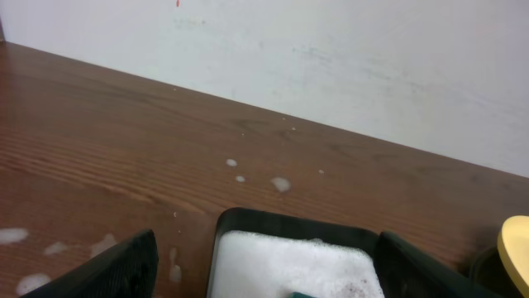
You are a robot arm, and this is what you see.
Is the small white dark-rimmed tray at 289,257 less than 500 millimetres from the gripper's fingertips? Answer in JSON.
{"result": true}
